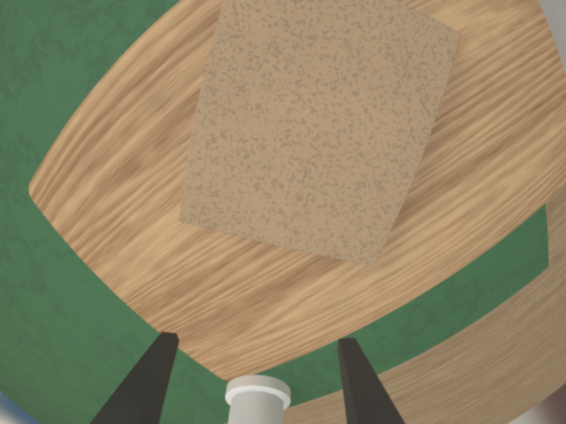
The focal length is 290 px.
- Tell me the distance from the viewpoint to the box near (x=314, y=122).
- 0.184 m
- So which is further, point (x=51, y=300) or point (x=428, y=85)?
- point (x=51, y=300)
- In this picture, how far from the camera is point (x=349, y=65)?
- 0.168 m
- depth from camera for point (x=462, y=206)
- 0.234 m
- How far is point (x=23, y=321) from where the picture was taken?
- 0.320 m
